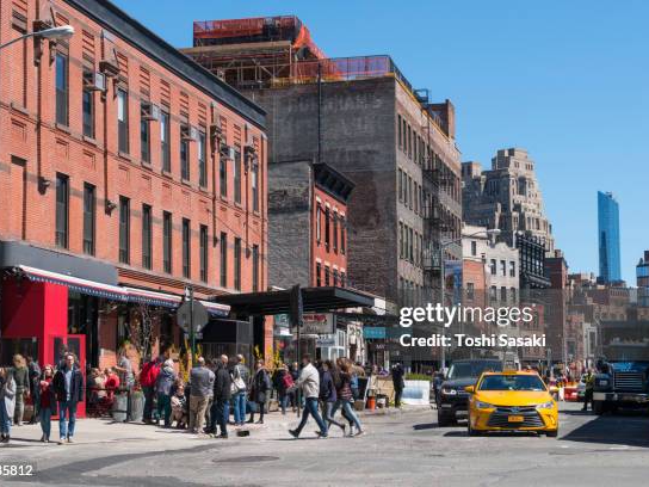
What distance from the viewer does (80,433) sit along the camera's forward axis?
2546cm

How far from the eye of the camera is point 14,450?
21462 millimetres

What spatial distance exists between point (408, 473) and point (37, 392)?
1311 centimetres

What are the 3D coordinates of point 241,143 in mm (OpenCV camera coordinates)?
(-3387, -4070, 47987)

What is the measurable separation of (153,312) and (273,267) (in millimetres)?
21683

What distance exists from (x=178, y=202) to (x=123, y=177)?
15.4ft

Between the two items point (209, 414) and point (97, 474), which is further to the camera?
point (209, 414)

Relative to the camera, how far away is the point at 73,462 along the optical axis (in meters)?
19.3

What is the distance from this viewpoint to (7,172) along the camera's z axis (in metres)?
29.7

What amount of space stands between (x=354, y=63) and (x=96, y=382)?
150ft

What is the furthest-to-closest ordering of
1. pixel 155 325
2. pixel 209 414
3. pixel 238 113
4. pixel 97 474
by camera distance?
pixel 238 113 > pixel 155 325 > pixel 209 414 > pixel 97 474

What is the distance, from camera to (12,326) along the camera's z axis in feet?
97.6

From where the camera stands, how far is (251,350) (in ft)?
139

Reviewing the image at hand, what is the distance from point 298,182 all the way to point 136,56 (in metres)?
22.2

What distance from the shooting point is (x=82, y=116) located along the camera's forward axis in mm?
34440

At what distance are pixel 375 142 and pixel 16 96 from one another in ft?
139

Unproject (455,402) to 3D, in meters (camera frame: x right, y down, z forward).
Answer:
(3.35, 4.09, 30.17)

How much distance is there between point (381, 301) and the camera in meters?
47.9

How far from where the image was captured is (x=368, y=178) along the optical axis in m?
71.6

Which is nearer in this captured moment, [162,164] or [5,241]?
[5,241]

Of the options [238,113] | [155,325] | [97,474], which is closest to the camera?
[97,474]

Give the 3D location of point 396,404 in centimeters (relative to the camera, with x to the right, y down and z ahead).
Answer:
(268, 595, 4357)

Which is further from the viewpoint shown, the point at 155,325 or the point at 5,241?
the point at 155,325
